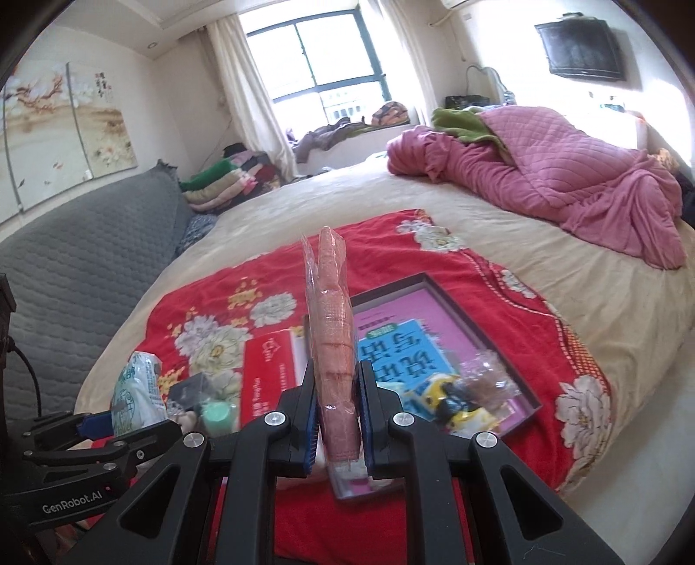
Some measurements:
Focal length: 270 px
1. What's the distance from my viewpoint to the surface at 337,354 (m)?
I'd estimate 0.106 metres.
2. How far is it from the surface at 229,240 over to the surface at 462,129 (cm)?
I get 110.3 centimetres.
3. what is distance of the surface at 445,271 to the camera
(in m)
Maybe 0.472 metres.
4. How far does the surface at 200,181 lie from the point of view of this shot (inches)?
It's roughly 67.2 inches from the lens.
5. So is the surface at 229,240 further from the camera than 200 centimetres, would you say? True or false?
false
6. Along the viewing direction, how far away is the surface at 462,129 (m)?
Its depth is about 0.846 metres.
